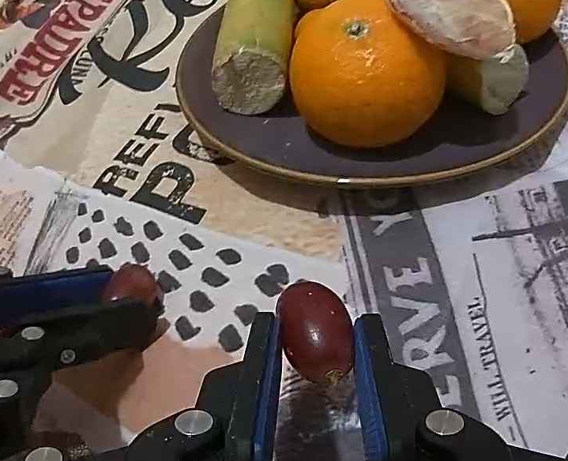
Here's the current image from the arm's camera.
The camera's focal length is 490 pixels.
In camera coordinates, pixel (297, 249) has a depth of 18.1 cm.
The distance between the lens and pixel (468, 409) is 13.6 cm.
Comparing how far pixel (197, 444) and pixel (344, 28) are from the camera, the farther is pixel (344, 28).
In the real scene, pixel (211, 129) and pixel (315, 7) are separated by 10.7 cm, point to point.
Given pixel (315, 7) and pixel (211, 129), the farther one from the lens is pixel (315, 7).
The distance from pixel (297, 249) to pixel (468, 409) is 8.4 cm.
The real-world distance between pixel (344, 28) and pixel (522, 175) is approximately 9.1 cm.
